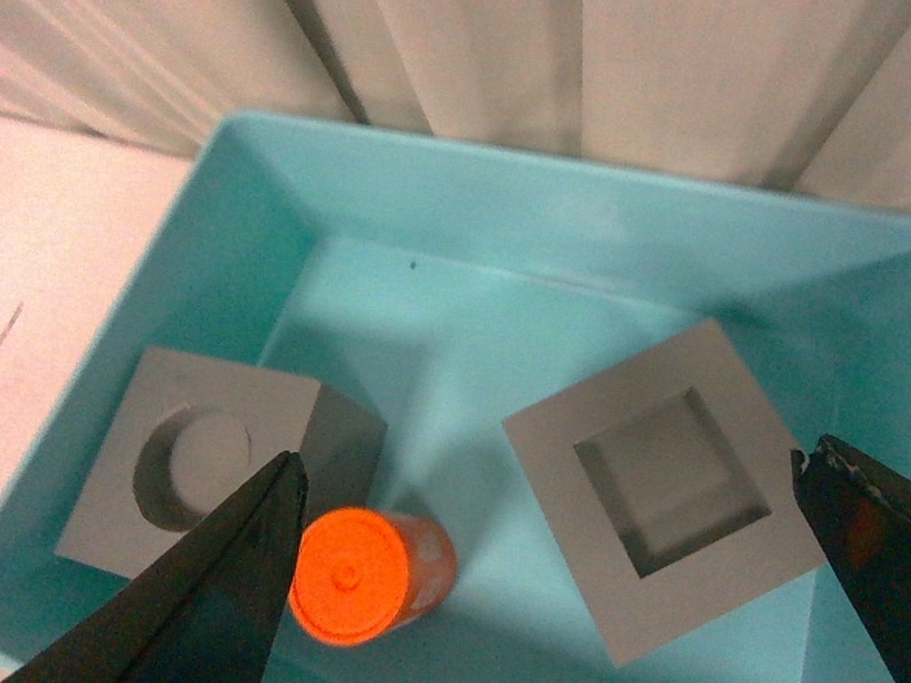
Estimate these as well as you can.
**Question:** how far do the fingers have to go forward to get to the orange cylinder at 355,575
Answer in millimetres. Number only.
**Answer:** 66

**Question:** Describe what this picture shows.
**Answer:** Two grey blocks, one with a round recess and one with a square recess, sit in a teal bin with an orange cylinder, with dark gripper fingers at the lower edges.

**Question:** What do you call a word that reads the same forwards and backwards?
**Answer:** A palindrome

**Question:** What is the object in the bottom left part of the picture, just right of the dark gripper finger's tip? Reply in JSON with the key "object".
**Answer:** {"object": "orange cylinder"}

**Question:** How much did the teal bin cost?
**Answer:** The photo can't tell me what the bin cost.

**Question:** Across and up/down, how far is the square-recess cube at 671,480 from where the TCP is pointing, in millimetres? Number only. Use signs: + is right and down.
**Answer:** (60, 90)

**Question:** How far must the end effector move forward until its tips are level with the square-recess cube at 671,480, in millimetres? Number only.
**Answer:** 85

